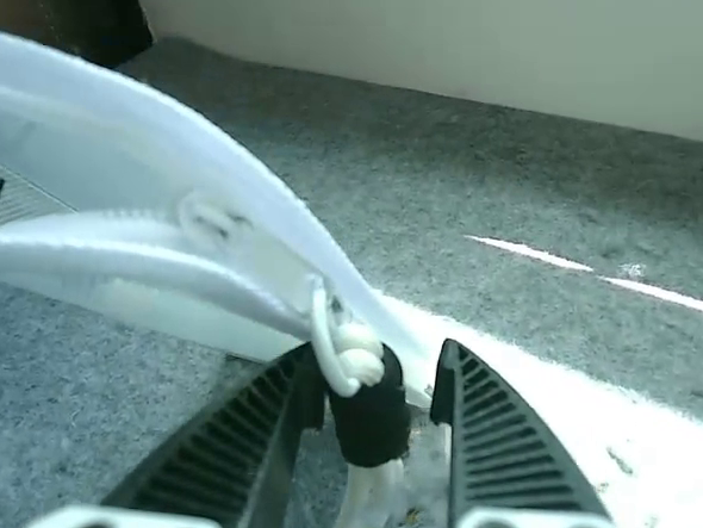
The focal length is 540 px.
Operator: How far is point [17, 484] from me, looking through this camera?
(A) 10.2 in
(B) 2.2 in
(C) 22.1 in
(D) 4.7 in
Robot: (A)
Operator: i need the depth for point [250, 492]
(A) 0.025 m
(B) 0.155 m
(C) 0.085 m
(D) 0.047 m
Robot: (C)
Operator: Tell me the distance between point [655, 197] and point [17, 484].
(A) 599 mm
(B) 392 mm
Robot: (B)
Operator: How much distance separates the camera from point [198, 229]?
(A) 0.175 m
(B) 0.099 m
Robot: (B)
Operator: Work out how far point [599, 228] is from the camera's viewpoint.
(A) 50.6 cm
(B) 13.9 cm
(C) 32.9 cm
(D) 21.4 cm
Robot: (C)
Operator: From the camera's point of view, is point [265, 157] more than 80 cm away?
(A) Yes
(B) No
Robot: (B)
